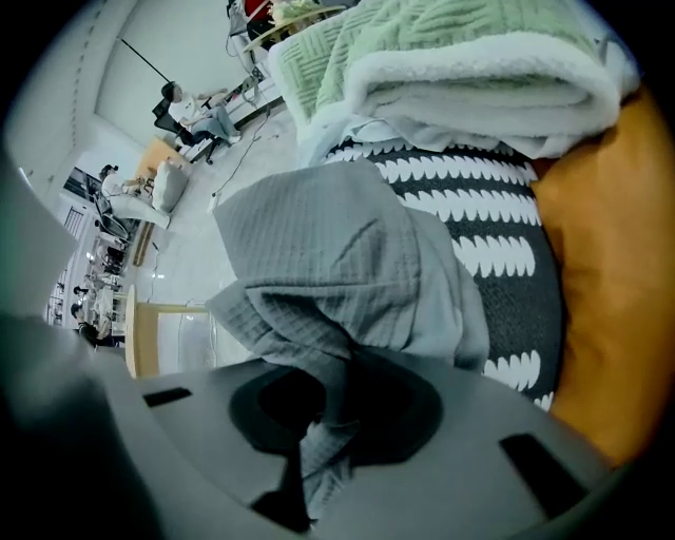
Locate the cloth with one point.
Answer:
[338, 263]

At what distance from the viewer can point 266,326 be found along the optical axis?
0.244 ft

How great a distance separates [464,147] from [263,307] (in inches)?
11.88

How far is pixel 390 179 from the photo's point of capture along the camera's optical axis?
0.175 metres

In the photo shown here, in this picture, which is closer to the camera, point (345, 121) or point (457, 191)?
point (457, 191)

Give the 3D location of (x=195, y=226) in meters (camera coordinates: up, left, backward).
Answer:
(0.355, 1.208, -1.041)

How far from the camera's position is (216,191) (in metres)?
1.032

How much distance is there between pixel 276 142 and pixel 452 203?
1.259 m

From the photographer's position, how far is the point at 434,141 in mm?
156

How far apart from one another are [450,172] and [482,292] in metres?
0.146

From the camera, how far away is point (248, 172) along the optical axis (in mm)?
922

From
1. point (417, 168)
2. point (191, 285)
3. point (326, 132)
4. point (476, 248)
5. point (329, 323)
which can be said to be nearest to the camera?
point (329, 323)

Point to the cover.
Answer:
(496, 248)

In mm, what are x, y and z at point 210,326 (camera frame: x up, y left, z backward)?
(-370, 806, -799)

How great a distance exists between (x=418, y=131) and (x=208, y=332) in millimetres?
1284

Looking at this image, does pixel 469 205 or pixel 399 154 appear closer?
pixel 469 205

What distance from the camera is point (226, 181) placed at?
1.016 meters

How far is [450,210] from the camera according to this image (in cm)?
14.2

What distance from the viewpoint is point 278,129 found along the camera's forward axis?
0.972 m

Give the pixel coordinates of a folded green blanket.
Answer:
(464,54)
